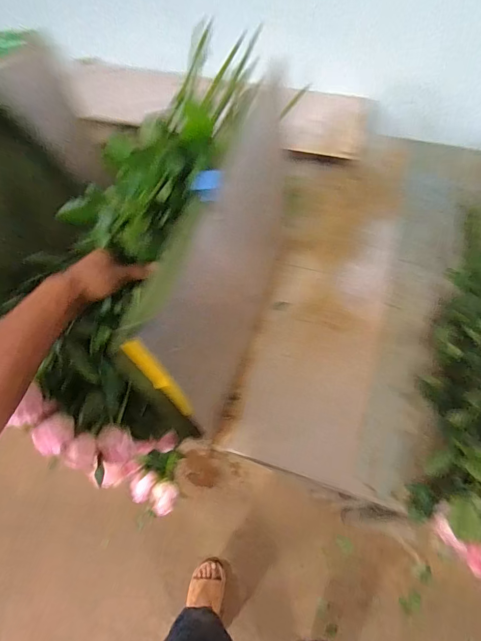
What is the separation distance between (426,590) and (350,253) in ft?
3.655

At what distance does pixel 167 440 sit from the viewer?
54.9 centimetres

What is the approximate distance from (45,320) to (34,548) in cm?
123.5

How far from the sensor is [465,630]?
1075 millimetres

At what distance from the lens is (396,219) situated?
90.8 centimetres

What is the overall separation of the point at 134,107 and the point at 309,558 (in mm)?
1552

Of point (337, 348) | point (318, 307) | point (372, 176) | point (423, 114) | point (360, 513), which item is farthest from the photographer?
point (423, 114)

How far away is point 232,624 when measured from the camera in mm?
1069

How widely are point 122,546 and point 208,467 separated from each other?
1.276ft

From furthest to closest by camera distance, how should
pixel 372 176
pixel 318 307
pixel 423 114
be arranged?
pixel 423 114 > pixel 372 176 > pixel 318 307

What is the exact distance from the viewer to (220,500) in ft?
4.231

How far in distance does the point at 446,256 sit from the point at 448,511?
21.78 inches

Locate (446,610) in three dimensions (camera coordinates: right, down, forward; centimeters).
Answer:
(64.5, 91.4, 110.2)

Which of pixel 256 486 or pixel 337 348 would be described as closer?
pixel 337 348

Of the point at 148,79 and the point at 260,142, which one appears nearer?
the point at 260,142

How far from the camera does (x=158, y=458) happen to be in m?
0.571

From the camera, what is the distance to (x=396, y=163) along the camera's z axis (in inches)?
40.10

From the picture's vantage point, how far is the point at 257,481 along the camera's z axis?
1285 mm

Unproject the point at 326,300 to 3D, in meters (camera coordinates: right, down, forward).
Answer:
(0.190, -0.042, 0.807)

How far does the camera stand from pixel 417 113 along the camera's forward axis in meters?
1.399

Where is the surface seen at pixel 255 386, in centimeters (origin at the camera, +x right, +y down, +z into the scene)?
(2.8, 13.0, 68.9)

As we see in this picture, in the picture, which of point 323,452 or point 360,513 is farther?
point 360,513

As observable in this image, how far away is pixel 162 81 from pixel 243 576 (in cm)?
158.2
